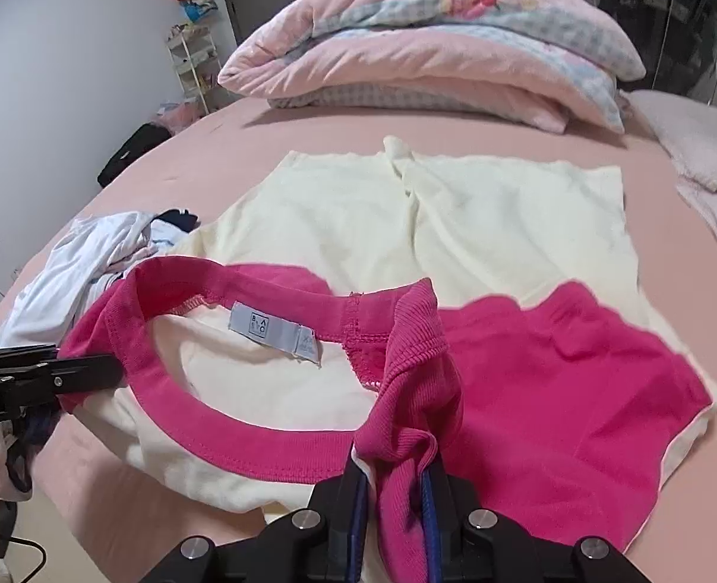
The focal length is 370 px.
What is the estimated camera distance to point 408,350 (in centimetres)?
10.0

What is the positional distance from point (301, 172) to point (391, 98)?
14.08 inches

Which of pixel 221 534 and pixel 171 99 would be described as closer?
pixel 221 534

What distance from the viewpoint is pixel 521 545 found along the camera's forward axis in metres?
0.056

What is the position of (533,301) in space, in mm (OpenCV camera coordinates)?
(129, 4, 251)

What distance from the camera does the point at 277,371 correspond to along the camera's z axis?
0.170 metres

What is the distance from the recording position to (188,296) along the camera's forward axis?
19.7 centimetres

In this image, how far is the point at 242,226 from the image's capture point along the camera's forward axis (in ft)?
1.481

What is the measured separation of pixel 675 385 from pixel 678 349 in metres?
0.062

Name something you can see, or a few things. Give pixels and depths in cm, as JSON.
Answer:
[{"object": "folded pink quilt", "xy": [434, 47], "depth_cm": 55.1}, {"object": "pink collar", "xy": [256, 433], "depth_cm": 13.2}, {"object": "neck label", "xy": [274, 326], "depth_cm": 17.8}, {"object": "cream T-shirt", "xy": [458, 225], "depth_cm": 34.5}]

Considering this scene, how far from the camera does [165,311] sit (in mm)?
191

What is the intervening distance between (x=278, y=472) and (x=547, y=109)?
68.0 cm

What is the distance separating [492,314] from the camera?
228mm

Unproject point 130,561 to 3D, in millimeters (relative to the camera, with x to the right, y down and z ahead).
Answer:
(-173, 179, 170)

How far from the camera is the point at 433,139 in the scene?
0.570 meters

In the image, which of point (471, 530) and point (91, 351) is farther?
point (91, 351)

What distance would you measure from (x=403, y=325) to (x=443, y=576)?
0.229ft

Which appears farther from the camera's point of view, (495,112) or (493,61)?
(495,112)
